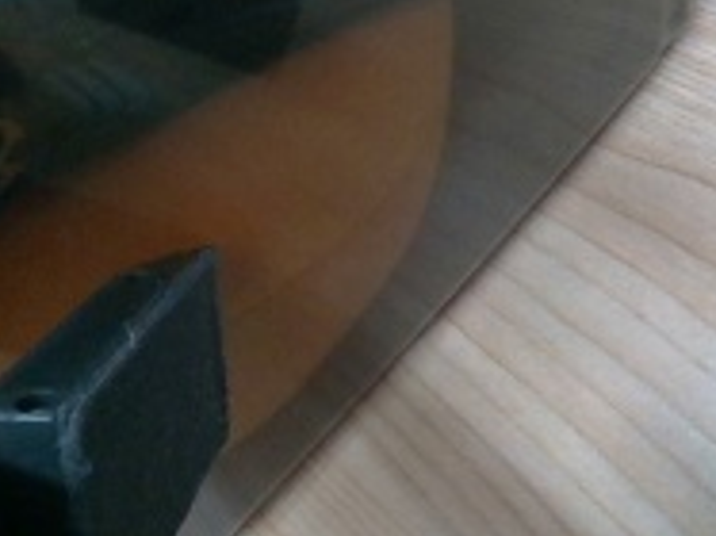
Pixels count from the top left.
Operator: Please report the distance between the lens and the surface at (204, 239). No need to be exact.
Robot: 9cm
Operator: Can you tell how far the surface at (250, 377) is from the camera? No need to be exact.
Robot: 11cm
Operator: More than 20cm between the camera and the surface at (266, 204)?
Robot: no
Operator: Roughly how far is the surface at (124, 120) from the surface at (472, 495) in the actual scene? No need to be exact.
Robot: 8cm
